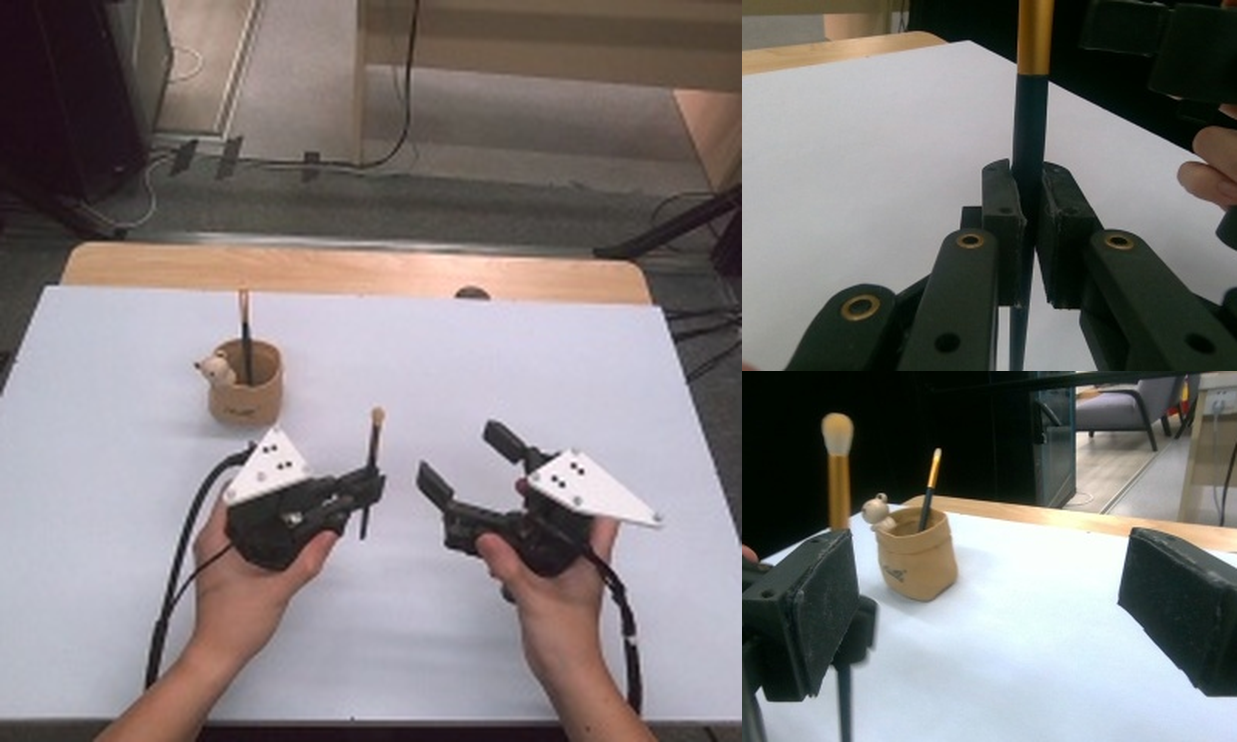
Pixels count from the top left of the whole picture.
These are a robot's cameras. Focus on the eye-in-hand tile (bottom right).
Query: Width across the tan fabric cup at (x=914, y=557), please.
Result: About 7.8 cm.
Query: What depth does the camera see the tan fabric cup at (x=914, y=557) at?
Result: About 32.0 cm.
